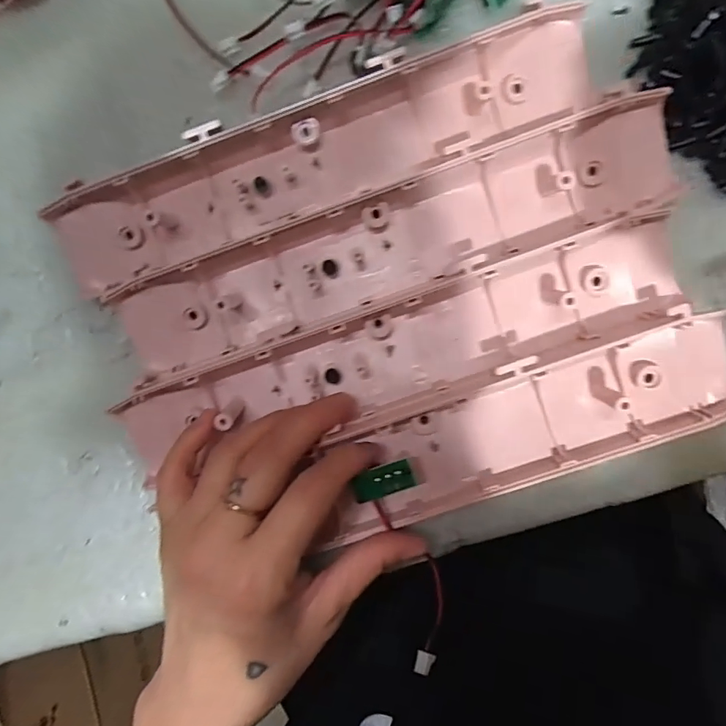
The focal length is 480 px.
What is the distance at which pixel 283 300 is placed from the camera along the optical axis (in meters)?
0.247

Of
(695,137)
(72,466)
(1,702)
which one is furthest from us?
(1,702)

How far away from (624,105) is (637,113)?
14 millimetres

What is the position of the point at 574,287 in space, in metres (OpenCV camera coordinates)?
(0.102, -0.037, 0.232)

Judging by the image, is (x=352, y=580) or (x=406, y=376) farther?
(x=406, y=376)

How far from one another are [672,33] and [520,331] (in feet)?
0.518

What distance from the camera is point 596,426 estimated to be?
9.04 inches

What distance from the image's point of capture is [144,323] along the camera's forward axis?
0.246 meters

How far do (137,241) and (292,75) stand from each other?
0.119 metres

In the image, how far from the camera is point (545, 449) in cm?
23.2

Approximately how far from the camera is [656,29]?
23.2cm

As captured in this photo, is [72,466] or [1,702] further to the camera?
[1,702]

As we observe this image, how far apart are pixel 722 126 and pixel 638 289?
85mm

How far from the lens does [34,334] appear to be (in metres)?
0.273

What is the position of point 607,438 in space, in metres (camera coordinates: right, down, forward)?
(0.116, 0.036, 0.226)

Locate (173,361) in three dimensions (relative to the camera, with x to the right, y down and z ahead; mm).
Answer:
(-98, -1, 246)

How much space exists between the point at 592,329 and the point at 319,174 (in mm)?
157

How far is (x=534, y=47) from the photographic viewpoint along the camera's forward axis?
9.11 inches

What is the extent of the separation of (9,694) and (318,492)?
0.733 metres

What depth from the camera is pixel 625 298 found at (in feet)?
0.754

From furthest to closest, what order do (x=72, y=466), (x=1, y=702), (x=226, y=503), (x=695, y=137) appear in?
1. (x=1, y=702)
2. (x=72, y=466)
3. (x=695, y=137)
4. (x=226, y=503)

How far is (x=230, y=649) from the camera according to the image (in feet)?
0.595

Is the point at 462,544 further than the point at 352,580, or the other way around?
the point at 462,544
